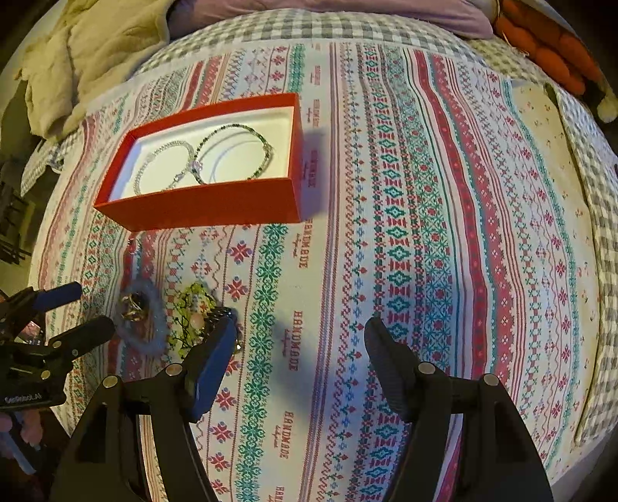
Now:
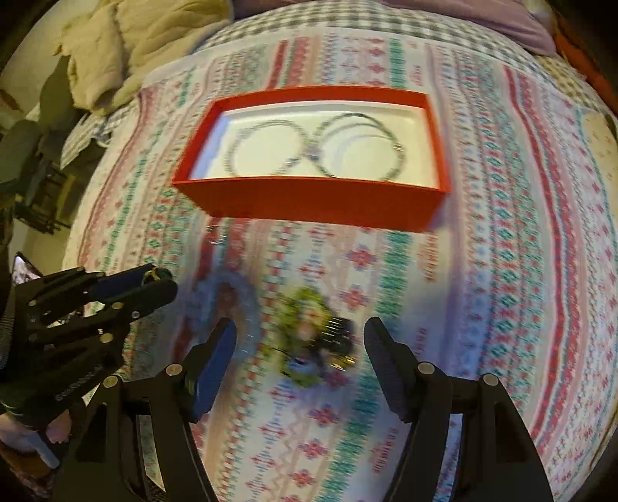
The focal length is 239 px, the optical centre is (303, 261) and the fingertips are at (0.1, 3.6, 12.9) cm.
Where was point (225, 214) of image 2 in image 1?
[141, 228]
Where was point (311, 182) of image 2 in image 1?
[188, 191]
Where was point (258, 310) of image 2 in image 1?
[163, 307]
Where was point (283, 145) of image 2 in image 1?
[177, 162]
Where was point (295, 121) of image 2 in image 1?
[187, 140]
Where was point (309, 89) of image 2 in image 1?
[197, 110]
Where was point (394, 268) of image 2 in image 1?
[269, 258]
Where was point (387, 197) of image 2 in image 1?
[248, 194]
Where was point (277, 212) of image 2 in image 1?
[175, 221]
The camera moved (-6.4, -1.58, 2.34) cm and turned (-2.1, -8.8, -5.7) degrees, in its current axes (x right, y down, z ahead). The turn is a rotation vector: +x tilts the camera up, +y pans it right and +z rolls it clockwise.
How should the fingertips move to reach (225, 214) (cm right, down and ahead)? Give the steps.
Match in image 1: (141, 228)
Lens distortion: too large to triangulate
Depth ~ 20.4 cm
Right of the camera ~ -7.0 cm
Down from the camera ~ -4.2 cm
Offset = (right, down, depth) - fingertips = (-7.0, -4.2, 20.4) - (0.1, 3.6, 12.9) = (-7.1, -7.8, 7.5) cm
Would the fingertips close on that exact spot? no
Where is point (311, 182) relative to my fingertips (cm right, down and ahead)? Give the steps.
Match in image 1: (188, 191)
Lens distortion: too large to triangulate
Depth ~ 13.5 cm
Right of the camera ~ 0.5 cm
Down from the camera ~ -4.7 cm
Offset = (right, down, depth) - fingertips = (0.5, -4.7, 13.5) - (0.1, 3.6, 12.9) = (0.4, -8.3, 0.6) cm
Would the fingertips close on that exact spot? no
